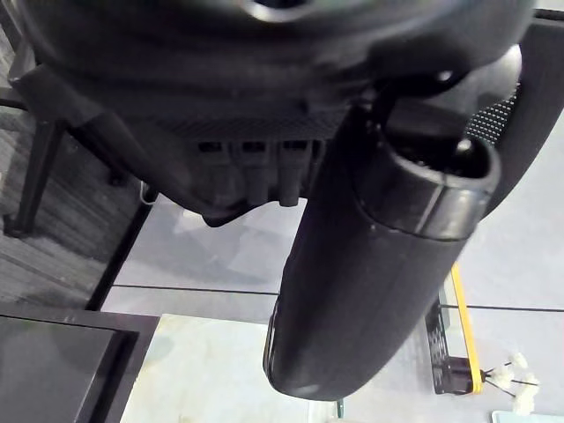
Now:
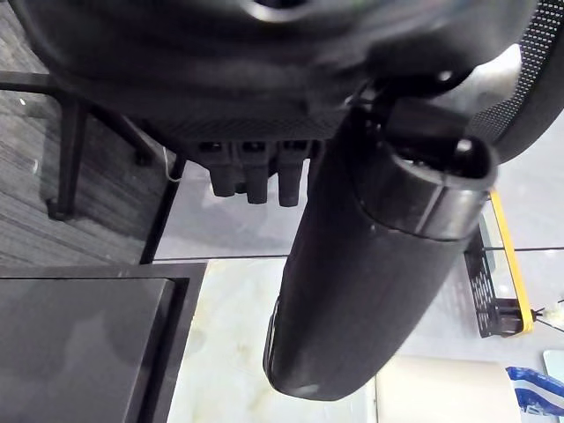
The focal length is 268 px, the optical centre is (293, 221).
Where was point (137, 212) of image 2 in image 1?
[102, 234]
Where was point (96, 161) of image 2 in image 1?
[66, 178]
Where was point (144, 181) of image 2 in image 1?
[115, 201]
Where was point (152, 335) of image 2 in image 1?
[90, 394]
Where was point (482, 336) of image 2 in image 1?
[436, 392]
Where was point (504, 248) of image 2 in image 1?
[458, 307]
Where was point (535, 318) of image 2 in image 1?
[484, 379]
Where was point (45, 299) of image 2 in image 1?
out of view
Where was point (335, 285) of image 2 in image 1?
on the gripper
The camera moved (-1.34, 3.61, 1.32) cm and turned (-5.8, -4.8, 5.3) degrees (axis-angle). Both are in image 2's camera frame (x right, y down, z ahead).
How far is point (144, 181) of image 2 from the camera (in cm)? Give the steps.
In image 1: (115, 201)
Lens distortion: small
Without the rotation = (115, 201) rotated by (5.8, 4.8, -5.3) degrees = (142, 190)
Disparity in y = 190 − 181 = 9 px, too small to triangulate
Depth by eye ≈ 105.6 cm
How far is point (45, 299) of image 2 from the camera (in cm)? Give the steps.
In image 1: out of view, so can't triangulate
Depth by eye ≈ 32.3 cm
